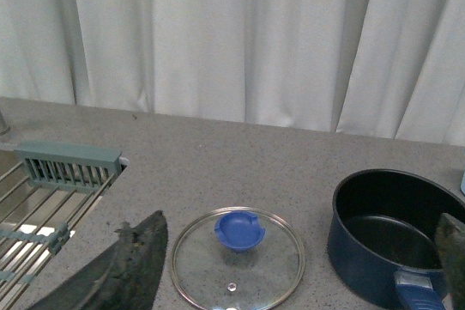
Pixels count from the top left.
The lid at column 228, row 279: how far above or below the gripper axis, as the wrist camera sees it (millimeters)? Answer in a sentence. That's 259 millimetres down, gripper frame.
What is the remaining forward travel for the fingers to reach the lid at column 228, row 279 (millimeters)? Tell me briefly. Approximately 203 millimetres.
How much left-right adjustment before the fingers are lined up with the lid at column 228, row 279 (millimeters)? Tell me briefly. Roughly 56 millimetres to the left.
